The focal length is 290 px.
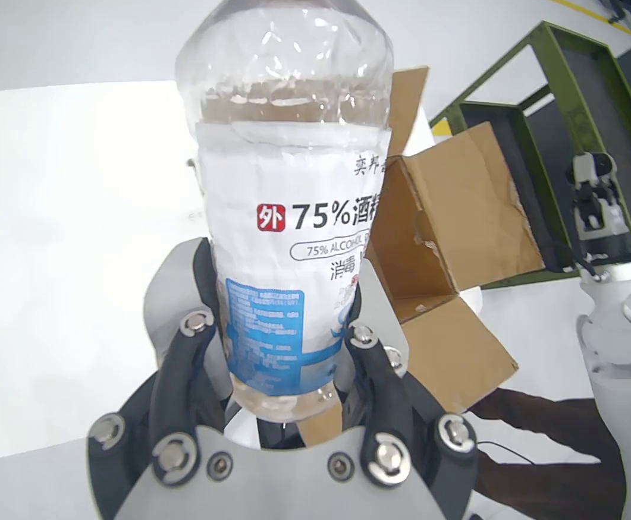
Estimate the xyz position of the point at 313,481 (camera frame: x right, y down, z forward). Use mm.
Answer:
(0, 46, 58)

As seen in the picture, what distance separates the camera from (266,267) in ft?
0.27

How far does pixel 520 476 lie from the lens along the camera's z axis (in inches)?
31.88

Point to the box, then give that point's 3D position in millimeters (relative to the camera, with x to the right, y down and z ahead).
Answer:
(436, 258), at (175, -2, 431)

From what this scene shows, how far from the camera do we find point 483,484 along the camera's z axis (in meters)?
0.89

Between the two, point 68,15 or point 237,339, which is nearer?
point 237,339

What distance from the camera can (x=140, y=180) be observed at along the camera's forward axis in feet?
1.51

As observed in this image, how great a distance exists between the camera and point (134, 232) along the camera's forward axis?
442 millimetres

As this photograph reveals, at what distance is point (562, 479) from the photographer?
72.7 cm

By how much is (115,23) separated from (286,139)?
1.67 metres

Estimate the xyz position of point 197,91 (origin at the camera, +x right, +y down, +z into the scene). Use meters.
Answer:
(-0.030, -0.043, 0.069)

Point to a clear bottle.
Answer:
(295,198)

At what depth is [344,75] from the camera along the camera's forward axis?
0.07 metres

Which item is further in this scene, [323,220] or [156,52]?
[156,52]

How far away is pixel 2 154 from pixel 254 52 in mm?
608

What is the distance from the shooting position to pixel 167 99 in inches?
19.86

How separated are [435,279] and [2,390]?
662 millimetres

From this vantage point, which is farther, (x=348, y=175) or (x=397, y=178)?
(x=397, y=178)

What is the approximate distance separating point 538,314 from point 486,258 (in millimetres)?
1581
